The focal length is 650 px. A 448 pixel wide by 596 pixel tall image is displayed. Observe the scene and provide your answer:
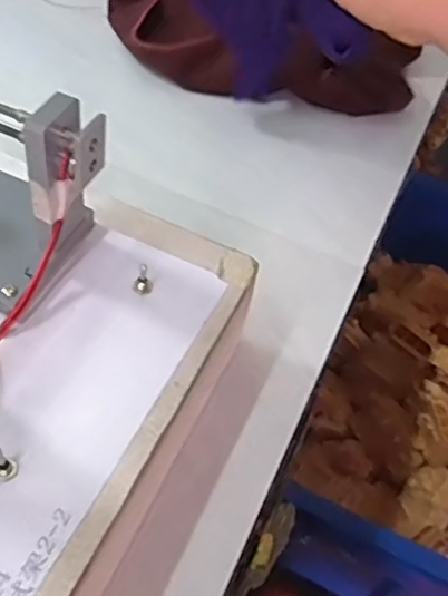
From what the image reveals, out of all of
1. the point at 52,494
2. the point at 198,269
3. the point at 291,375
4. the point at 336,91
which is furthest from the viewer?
the point at 336,91

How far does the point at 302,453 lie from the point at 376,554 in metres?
0.18

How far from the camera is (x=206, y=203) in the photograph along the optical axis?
1.494 feet

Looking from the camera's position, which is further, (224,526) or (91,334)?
(224,526)

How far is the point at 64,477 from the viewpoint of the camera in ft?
0.81

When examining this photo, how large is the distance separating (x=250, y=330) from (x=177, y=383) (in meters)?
0.12

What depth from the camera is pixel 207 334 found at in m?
0.30

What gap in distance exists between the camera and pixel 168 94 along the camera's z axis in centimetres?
52.1

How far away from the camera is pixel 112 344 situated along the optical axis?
0.944 feet

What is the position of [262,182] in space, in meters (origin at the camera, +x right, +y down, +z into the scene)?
(0.026, -0.083, 0.467)

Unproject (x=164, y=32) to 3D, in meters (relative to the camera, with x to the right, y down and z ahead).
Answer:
(-0.054, -0.240, 0.572)

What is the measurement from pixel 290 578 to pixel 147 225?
60.9 centimetres

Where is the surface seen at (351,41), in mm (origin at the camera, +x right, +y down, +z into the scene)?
(77, -158, 405)

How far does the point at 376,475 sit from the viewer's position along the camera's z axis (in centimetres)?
80.1

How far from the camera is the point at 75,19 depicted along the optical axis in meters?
0.57

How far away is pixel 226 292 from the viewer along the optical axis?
1.026ft

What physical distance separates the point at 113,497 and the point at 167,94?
364 millimetres

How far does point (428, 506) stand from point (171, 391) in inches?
20.98

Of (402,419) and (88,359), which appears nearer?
(88,359)

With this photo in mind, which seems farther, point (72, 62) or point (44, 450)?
point (72, 62)

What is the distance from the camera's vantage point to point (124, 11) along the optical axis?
562 mm

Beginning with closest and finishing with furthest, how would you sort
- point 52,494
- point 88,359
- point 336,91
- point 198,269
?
point 52,494 → point 88,359 → point 198,269 → point 336,91
